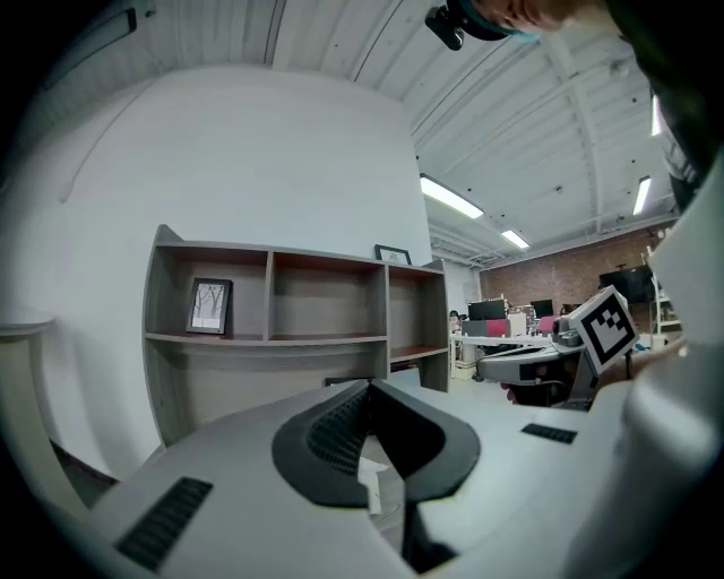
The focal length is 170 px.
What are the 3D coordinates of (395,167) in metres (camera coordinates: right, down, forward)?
(0.162, -0.642, 0.761)

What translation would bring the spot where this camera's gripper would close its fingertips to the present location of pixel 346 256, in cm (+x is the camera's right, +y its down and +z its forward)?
(-5.3, -14.7, 33.0)

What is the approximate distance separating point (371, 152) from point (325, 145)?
23.8 centimetres

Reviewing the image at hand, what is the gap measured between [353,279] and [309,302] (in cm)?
16.7

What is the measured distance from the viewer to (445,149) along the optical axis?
1.49 m

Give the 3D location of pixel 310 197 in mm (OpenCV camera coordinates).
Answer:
(-192, -341, 554)

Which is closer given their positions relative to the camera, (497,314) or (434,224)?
(497,314)

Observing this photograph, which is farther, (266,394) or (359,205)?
(359,205)

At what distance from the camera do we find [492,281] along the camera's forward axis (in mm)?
4273

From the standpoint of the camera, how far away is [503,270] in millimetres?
3992

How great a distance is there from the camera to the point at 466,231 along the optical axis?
3.15m

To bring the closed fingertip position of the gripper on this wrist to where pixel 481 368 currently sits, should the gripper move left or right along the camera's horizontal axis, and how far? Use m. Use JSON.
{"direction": "right", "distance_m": 0.143}

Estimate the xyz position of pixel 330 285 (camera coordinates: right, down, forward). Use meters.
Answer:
(-0.107, -0.021, 0.546)

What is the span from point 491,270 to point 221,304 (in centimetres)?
573.9

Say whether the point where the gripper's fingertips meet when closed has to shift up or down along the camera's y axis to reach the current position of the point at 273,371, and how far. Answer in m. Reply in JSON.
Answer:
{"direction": "down", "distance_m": 0.177}

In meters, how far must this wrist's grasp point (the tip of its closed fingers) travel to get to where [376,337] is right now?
0.34

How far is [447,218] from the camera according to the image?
2782 millimetres

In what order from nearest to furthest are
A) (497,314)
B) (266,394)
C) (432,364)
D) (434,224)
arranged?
(266,394) → (432,364) → (497,314) → (434,224)

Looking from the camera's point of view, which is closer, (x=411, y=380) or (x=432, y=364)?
(x=411, y=380)

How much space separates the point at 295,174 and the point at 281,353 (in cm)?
62.3

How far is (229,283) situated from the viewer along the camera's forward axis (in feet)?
1.34

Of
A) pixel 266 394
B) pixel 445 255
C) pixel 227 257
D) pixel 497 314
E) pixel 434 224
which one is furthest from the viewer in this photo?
pixel 445 255

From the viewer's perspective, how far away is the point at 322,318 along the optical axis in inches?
20.46

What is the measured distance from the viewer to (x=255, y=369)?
41.3 centimetres

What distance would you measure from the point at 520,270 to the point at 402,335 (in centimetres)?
505.6

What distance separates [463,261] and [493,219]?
1.66 m

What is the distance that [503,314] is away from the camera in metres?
1.93
